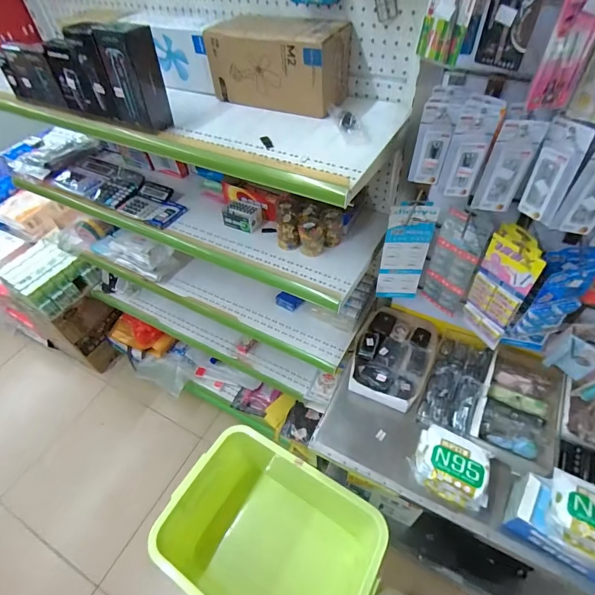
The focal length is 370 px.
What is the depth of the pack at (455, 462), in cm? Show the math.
Edges: (415, 451), (488, 486)
Physical span ~ 17.8 cm
Span in pixels = sqrt((488 - 415)**2 + (486 - 451)**2) = 81 px
Depth = focal length * physical span / span in pixels = 370 * 17.8 / 81 = 81.3 cm
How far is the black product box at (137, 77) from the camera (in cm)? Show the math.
Edges: (119, 23), (148, 131)
Physical span ~ 22.2 cm
Span in pixels = sqrt((148 - 119)**2 + (131 - 23)**2) = 112 px
Depth = focal length * physical span / span in pixels = 370 * 22.2 / 112 = 73.3 cm
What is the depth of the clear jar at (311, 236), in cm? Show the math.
Edges: (309, 216), (313, 257)
Physical span ~ 10.0 cm
Span in pixels = sqrt((313 - 309)**2 + (257 - 216)**2) = 41 px
Depth = focal length * physical span / span in pixels = 370 * 10.0 / 41 = 90.2 cm
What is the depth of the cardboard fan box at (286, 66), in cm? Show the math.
Edges: (208, 66), (350, 66)
Physical span ~ 30.8 cm
Span in pixels = 350 - 208 = 142 px
Depth = focal length * physical span / span in pixels = 370 * 30.8 / 142 = 80.3 cm
